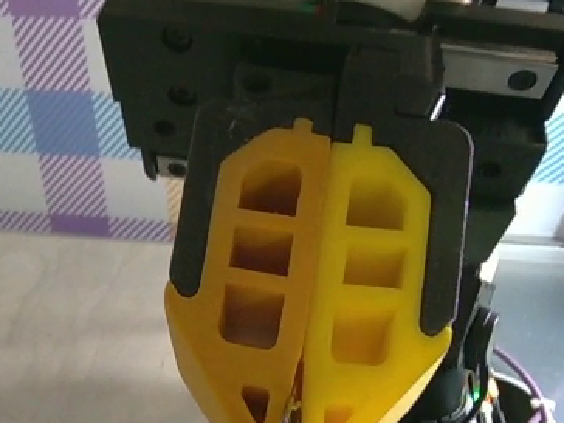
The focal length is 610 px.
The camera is 15.2 inches above the table.
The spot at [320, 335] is 12.6 inches above the table.
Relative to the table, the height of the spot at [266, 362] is 12.5 inches.
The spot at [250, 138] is 13.6 inches above the table.
